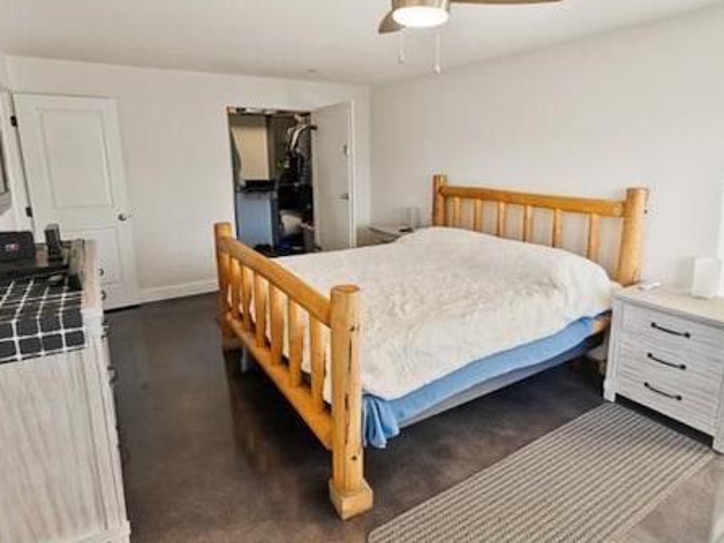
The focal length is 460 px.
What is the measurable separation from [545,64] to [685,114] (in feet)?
3.60

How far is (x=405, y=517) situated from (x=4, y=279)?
1.92 metres

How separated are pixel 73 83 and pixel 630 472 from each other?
4976 mm

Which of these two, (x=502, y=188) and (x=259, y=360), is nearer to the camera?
(x=259, y=360)

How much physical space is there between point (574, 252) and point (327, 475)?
2.28 metres

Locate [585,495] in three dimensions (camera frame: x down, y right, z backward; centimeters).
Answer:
(99, 100, -199)

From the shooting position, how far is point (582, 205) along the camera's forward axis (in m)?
3.04

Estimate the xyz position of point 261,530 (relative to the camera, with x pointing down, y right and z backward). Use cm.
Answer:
(104, -39, -191)

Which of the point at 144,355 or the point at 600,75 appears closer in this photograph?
the point at 600,75

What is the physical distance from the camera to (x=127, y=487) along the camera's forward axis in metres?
2.20

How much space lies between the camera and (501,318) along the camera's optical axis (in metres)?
2.36

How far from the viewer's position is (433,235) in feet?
12.3

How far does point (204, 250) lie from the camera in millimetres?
4954

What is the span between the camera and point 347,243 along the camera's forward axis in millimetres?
4837

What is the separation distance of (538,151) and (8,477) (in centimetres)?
345

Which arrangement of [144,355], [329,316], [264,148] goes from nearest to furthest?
1. [329,316]
2. [144,355]
3. [264,148]

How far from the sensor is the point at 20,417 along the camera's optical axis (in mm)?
1567

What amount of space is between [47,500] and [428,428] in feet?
5.56

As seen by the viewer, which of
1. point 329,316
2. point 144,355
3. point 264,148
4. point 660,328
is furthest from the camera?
point 264,148

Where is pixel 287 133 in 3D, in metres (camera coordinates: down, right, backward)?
(-2.09, -1.09, -6.89)

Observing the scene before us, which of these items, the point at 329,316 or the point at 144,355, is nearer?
the point at 329,316

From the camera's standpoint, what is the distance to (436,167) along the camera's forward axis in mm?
4445

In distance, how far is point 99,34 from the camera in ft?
10.2
